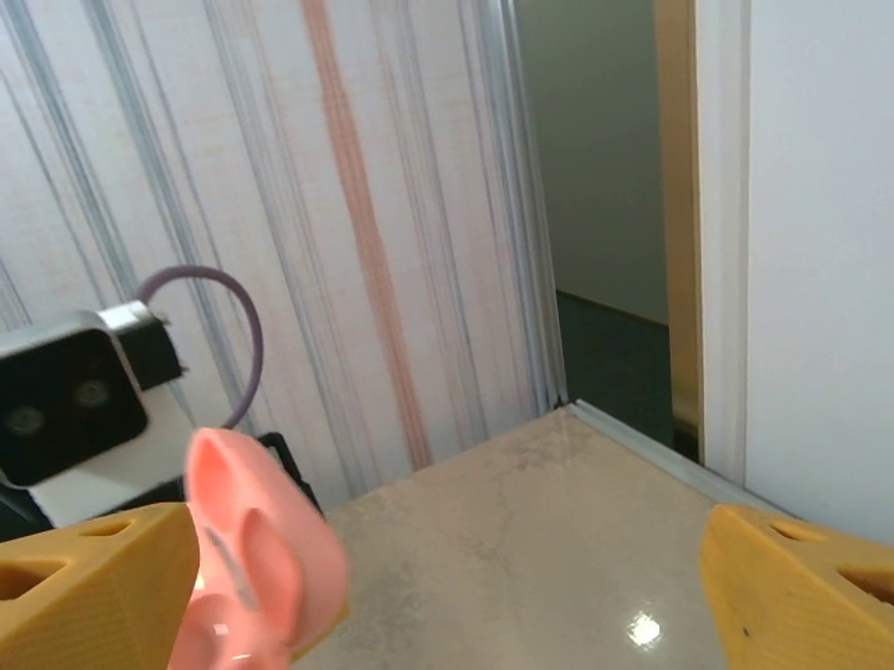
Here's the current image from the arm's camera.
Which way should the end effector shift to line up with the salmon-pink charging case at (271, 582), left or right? left
